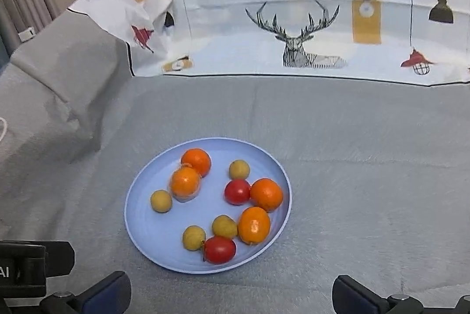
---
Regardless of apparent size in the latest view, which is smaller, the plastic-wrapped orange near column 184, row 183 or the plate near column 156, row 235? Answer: plastic-wrapped orange
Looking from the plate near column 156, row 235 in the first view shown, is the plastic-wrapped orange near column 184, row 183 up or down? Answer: up
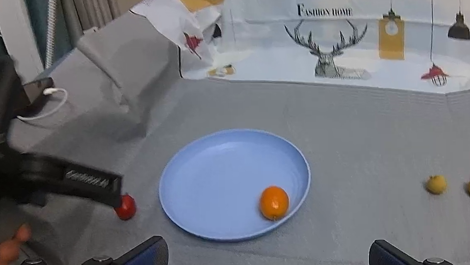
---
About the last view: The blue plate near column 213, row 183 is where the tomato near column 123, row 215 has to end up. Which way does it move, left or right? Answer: right
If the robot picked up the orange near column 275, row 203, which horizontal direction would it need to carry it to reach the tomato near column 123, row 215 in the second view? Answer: left
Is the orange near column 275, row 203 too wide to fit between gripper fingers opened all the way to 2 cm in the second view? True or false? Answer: true
